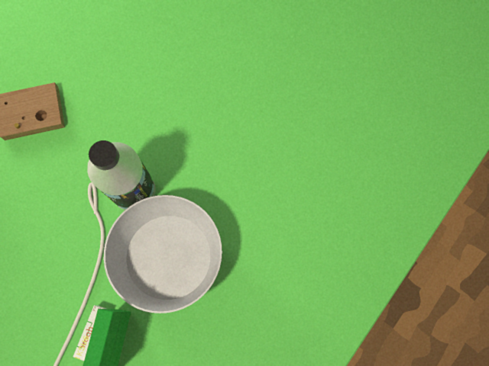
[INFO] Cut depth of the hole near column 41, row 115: 0.013 metres
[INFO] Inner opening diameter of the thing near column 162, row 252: 0.140 metres
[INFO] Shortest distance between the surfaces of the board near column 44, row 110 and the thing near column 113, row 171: 0.108 metres
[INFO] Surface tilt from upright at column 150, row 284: 90 degrees
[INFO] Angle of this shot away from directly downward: 15 degrees
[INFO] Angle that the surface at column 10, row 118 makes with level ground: 0 degrees
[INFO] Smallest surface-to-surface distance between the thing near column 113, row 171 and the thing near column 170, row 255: 0.005 metres
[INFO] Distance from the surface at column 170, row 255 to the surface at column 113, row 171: 0.160 metres
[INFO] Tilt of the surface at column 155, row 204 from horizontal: 75 degrees
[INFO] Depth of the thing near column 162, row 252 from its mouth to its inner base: 0.051 metres
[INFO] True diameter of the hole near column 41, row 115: 0.017 metres
